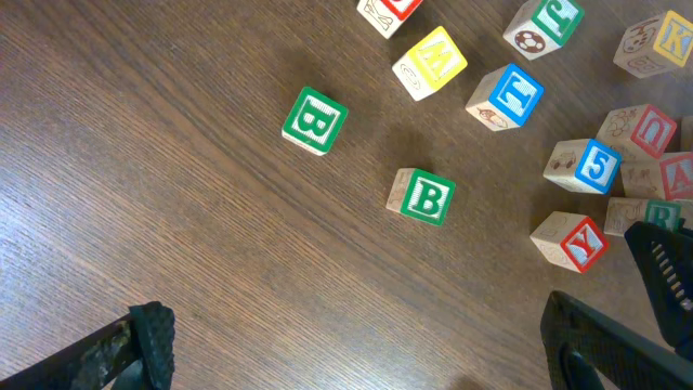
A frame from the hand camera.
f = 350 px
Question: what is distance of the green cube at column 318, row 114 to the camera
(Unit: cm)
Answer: ~20.7 cm

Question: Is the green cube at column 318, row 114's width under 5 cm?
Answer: yes

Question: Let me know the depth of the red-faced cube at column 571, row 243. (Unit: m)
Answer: ~0.242 m

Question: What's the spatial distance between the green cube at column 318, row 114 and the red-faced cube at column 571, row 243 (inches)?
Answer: ~7.6 in

